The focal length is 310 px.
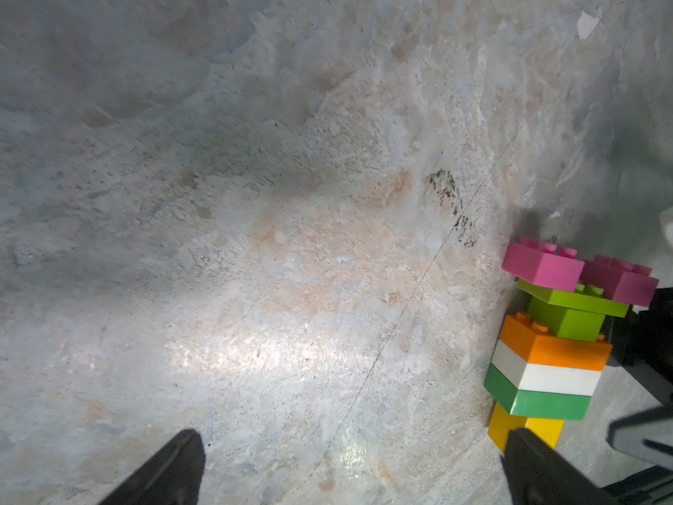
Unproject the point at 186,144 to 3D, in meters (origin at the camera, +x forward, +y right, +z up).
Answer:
(0.130, -0.060, 0.040)

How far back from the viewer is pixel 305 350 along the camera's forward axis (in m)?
0.170

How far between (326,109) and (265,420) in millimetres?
154

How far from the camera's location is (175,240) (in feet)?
0.446

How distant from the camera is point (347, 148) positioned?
0.155 meters

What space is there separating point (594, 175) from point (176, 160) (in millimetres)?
281

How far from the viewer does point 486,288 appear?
0.698 feet

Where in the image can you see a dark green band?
(539, 398)

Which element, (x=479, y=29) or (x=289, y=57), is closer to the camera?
(x=289, y=57)

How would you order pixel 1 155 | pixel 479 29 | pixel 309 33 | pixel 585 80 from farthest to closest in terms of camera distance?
pixel 585 80
pixel 479 29
pixel 309 33
pixel 1 155

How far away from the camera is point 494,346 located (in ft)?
0.752

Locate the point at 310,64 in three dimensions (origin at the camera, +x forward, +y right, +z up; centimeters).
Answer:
(14.1, -1.1, 7.7)

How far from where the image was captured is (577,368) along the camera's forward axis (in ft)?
0.689

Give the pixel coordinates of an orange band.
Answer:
(553, 348)

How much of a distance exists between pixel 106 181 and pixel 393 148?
126 mm

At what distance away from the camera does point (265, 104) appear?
0.138m

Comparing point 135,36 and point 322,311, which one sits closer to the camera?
point 135,36

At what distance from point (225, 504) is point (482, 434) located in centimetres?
19.9

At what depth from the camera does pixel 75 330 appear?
13.0cm
